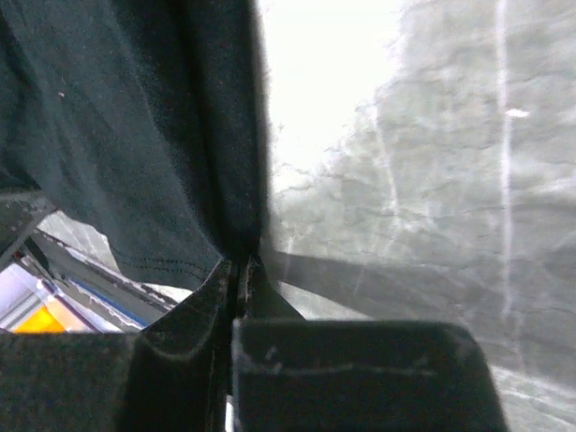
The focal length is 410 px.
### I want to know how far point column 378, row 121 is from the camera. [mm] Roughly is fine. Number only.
83

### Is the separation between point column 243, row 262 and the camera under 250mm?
yes

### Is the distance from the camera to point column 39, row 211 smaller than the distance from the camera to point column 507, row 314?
no

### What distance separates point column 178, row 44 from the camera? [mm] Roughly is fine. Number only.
97

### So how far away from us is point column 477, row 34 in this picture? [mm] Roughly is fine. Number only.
63

